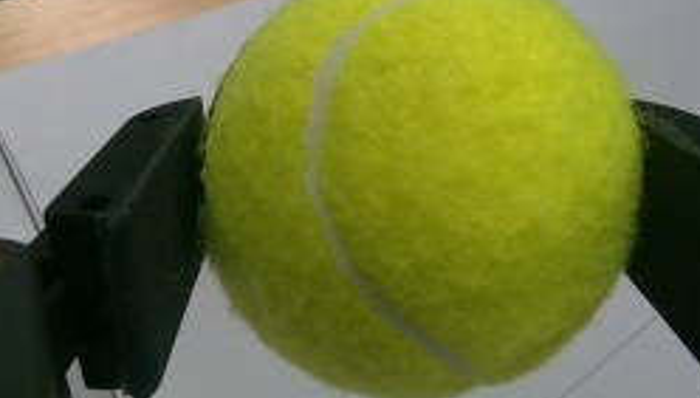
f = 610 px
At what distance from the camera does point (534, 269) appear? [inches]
3.2
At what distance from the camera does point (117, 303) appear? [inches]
3.1
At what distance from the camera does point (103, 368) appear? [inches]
3.3
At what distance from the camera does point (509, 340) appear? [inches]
3.4
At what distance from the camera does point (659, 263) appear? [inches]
3.8
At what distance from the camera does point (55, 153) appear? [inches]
11.8
